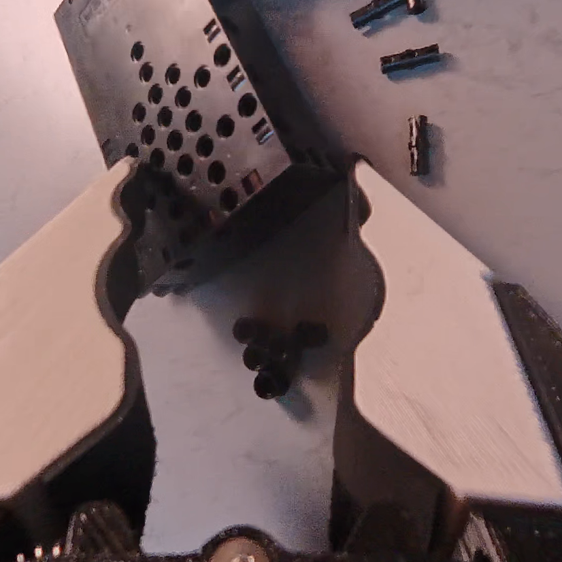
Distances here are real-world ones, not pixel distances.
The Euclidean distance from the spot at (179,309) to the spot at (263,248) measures 34mm.
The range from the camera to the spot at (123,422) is 72mm.
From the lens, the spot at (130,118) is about 153mm away.
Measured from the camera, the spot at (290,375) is 158mm away.
